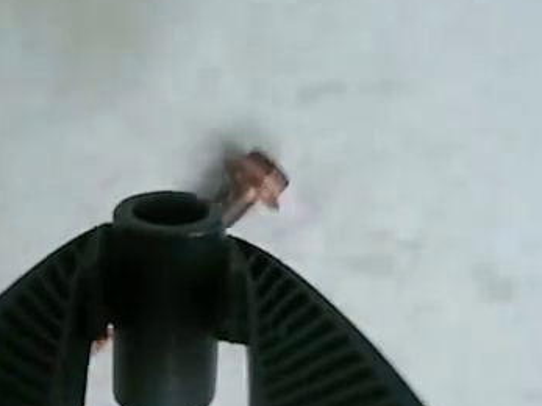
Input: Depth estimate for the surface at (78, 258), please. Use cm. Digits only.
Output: 12.3
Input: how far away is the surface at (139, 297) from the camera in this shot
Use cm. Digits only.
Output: 12.3
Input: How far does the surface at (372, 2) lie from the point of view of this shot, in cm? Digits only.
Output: 21.4
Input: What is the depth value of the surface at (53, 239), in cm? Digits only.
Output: 18.6
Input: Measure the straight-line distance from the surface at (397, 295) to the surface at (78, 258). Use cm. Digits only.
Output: 12.0
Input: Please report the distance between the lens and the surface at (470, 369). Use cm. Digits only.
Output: 22.7
